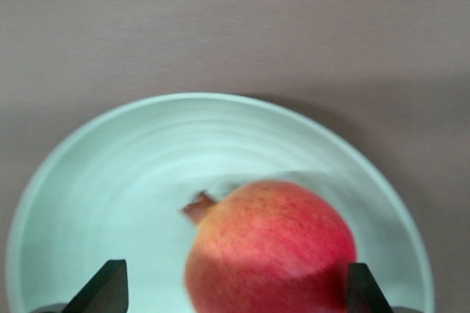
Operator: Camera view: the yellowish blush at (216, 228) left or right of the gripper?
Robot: Left.
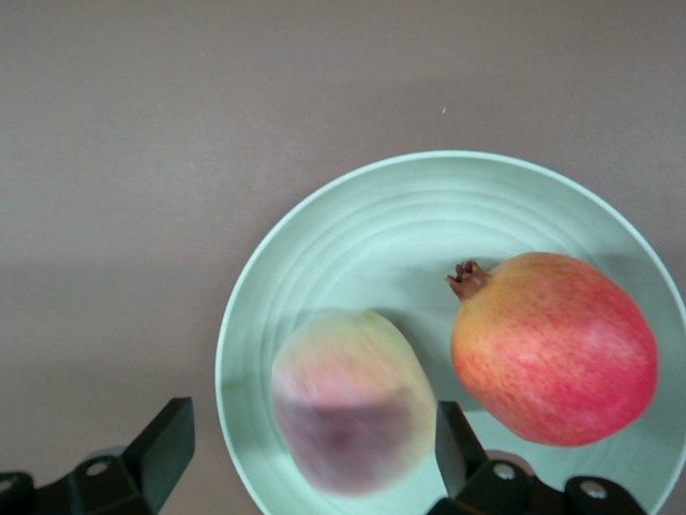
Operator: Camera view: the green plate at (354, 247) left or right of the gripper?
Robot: Right.
